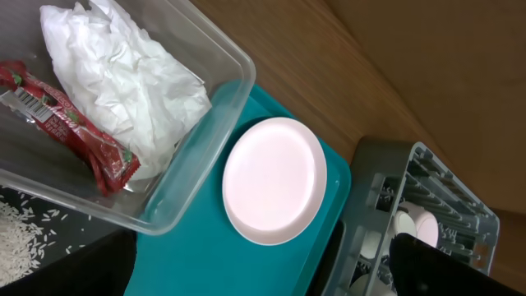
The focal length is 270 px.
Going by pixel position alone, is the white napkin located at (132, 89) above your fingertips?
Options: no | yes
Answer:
yes
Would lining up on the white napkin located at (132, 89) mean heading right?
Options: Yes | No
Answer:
No
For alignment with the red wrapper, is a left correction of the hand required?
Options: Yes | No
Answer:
Yes
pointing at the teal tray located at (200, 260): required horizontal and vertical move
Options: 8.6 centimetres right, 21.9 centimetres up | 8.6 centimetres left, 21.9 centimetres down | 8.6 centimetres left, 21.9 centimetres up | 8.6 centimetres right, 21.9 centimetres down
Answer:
8.6 centimetres left, 21.9 centimetres down
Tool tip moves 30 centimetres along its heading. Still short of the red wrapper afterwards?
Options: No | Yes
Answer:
No
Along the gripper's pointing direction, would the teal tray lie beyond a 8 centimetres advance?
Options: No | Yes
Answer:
Yes
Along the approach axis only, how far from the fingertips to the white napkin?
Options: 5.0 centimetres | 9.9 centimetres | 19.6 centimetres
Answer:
19.6 centimetres
